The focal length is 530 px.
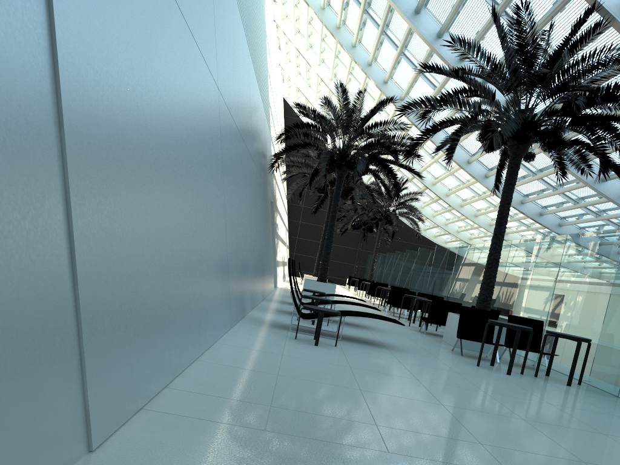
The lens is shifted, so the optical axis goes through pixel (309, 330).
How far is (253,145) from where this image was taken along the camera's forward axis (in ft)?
40.4

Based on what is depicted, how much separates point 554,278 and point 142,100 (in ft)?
30.6

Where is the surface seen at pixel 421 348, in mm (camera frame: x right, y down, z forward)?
(2022, 321, 9556)

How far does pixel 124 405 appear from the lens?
10.1ft

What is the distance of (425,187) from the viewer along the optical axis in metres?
29.8

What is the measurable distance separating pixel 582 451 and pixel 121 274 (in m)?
3.85

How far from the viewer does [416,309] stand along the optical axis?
50.0 feet

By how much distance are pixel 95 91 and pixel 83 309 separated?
1196 millimetres

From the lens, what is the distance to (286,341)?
24.2ft

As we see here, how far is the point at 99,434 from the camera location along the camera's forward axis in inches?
106

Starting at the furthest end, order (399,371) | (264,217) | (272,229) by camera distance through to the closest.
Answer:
(272,229) → (264,217) → (399,371)

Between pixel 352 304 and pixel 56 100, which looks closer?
pixel 56 100

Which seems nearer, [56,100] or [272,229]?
[56,100]

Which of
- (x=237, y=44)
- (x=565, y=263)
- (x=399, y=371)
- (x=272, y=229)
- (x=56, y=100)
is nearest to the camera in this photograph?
(x=56, y=100)

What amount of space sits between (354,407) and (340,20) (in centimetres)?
2079

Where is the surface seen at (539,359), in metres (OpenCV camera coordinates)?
(3.72, 0.47, 8.57)

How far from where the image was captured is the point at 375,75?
21.7m

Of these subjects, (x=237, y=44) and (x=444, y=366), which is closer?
(x=444, y=366)

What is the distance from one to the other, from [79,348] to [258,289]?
9.94 meters

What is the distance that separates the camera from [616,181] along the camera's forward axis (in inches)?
645

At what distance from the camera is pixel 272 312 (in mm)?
10981

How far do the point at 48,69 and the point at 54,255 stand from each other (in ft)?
2.68

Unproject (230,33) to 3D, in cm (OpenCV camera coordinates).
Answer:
(-131, -490, 871)
